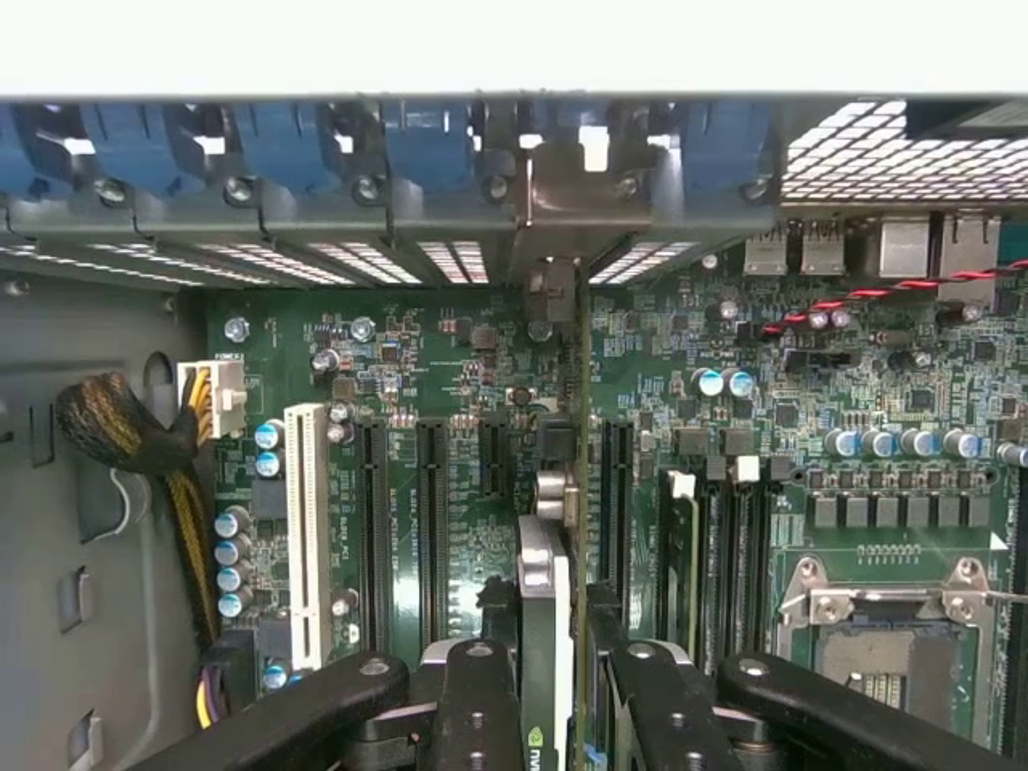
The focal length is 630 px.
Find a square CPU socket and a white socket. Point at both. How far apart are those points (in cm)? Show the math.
Square CPU socket: at (884, 641), depth ≈ 21.7 cm
White socket: at (307, 532), depth ≈ 20.3 cm
Difference across the image ≈ 20.0 cm
Depth difference = 21.7 - 20.3 = 1.4 cm
Total distance = √(difference across the image² + depth difference²) = √(20.0² + 1.4²) = 20.0 cm
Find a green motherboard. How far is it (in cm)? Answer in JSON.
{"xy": [434, 386], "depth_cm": 21.2}
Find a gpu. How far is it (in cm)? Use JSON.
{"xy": [548, 619], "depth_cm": 13.5}
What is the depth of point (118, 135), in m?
0.09
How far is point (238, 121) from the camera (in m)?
0.08
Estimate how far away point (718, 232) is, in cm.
10.5
